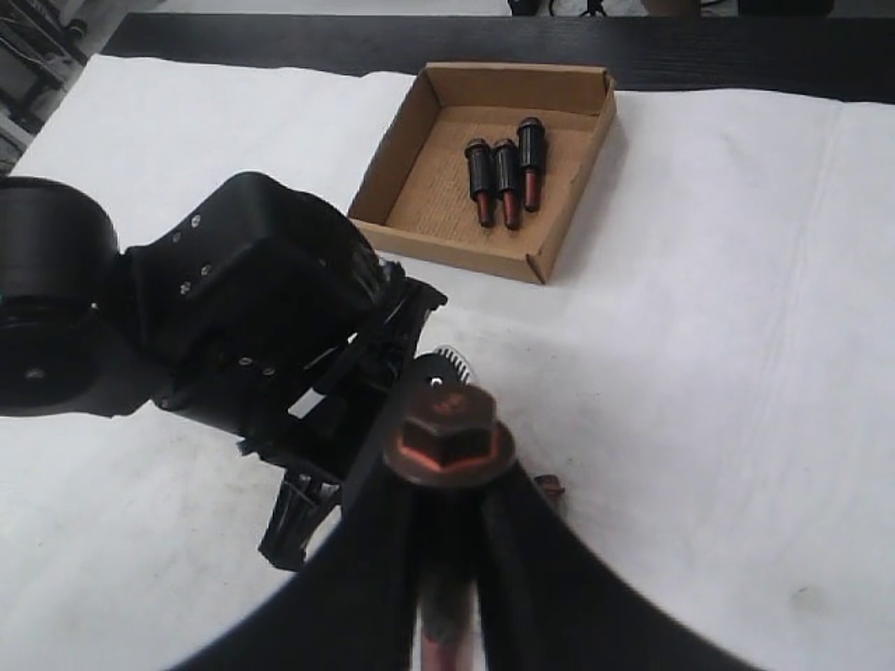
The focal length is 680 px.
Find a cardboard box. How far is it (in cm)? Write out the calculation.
Position in the image: (414, 210)
Endpoints: (442, 261), (521, 64)
Apparent size = √((521 − 442)² + (261 − 64)²) = 212 px
Real size ≈ 16.0 cm
Distance from the camera = focal length × real size / apparent size = 680 × 16.0 / 212 = 51.3 cm
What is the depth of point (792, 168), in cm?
43.6
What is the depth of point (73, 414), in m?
0.581
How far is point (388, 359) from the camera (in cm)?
35.6
